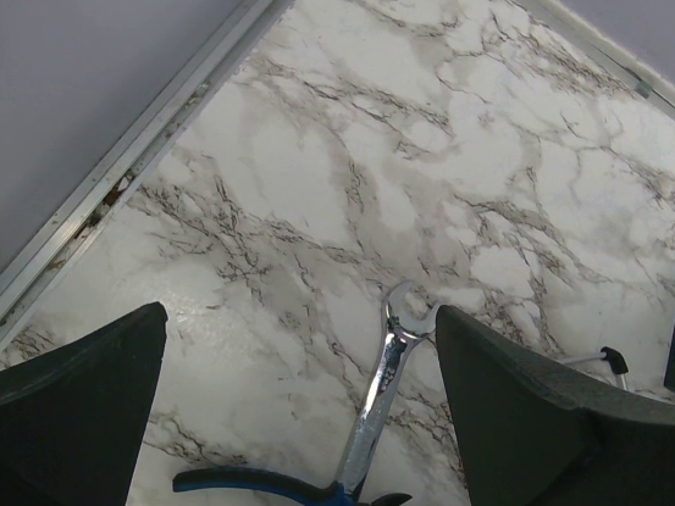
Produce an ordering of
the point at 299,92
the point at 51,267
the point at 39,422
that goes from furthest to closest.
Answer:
the point at 299,92 → the point at 51,267 → the point at 39,422

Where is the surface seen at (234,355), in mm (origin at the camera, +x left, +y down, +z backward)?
(69, 68, -317)

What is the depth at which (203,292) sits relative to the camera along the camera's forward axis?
1.052 feet

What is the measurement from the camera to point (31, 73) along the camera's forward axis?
0.252 metres

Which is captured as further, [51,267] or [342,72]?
[342,72]

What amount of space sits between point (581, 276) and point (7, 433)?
42.4 centimetres

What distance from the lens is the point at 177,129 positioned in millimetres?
350

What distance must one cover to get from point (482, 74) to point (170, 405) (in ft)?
1.223

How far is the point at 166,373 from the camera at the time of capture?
0.302m

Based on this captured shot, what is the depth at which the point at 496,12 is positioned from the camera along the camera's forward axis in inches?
17.84

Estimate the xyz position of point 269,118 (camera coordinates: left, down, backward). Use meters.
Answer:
(0.052, -0.103, -0.364)

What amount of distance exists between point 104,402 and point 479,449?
0.086m

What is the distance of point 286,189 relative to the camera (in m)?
0.355

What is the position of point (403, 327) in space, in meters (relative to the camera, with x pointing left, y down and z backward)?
(-0.048, 0.055, -0.353)

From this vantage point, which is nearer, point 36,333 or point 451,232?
point 36,333

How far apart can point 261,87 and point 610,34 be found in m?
0.369

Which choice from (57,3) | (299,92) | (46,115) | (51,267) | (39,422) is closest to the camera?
(39,422)

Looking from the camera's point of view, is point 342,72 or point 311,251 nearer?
point 311,251

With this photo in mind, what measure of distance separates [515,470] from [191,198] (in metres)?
0.291

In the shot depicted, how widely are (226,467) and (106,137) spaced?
0.244m

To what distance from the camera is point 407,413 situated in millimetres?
341

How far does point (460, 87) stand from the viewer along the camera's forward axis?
42.2cm

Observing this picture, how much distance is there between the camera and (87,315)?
0.297 metres
